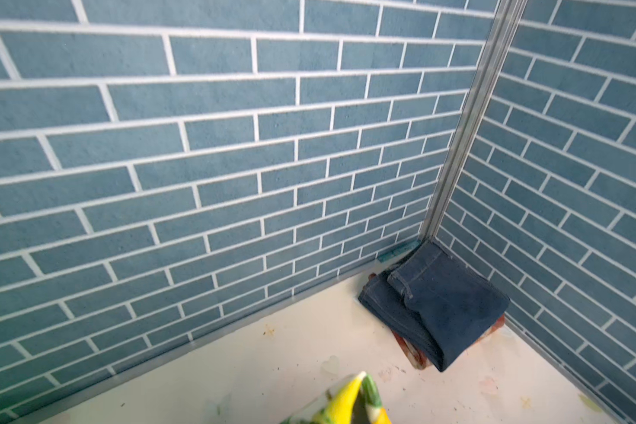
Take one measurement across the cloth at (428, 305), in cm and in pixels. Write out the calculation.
Real span ≈ 20.4 cm
Opposite edges: (402, 337), (464, 264)
Span in pixels = √((464 − 402)² + (337 − 264)²) = 96 px
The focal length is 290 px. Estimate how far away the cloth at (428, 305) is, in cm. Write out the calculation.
Distance = focal length × real span / span in pixels = 290 × 20.4 / 96 = 61.6 cm
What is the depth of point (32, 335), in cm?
38.2
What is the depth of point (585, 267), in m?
0.560
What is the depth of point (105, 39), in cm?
27.1
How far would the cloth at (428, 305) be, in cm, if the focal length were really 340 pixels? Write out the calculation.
Distance = focal length × real span / span in pixels = 340 × 20.4 / 96 = 72.2 cm
